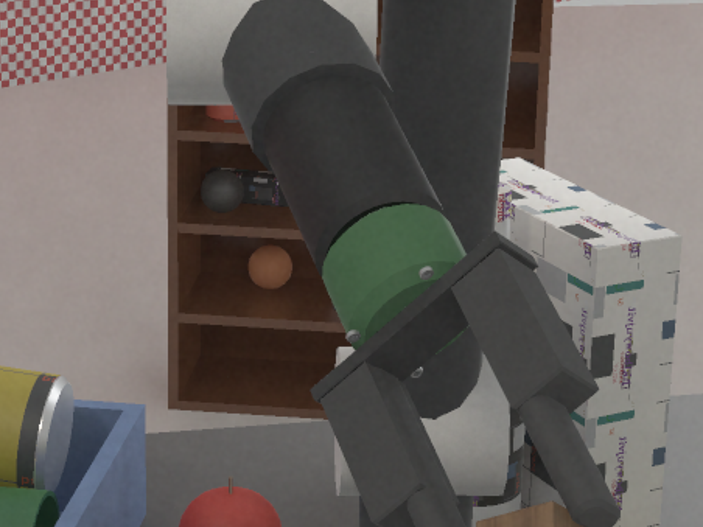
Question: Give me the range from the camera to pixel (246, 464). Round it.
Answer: 139 cm

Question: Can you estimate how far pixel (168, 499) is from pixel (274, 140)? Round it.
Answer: 61 cm

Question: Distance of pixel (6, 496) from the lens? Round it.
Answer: 117 cm

